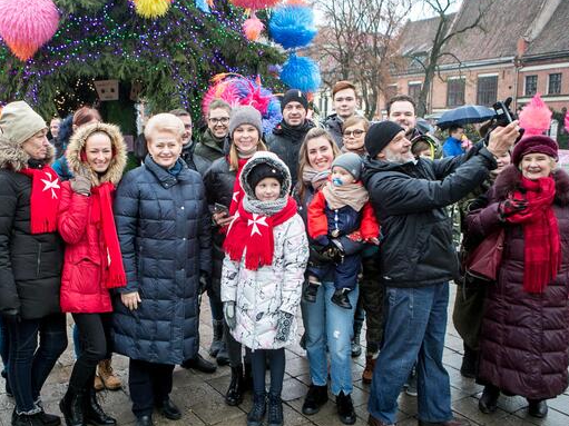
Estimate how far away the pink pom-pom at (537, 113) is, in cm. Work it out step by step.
Edges: (535, 94), (535, 135)
True span ≈ 25.7 cm
Span in pixels = 135 - 94 = 41 px
Focal length ≈ 540 px
Distance = focal length · true span / span in pixels = 540 · 25.7 / 41 = 338.5 cm
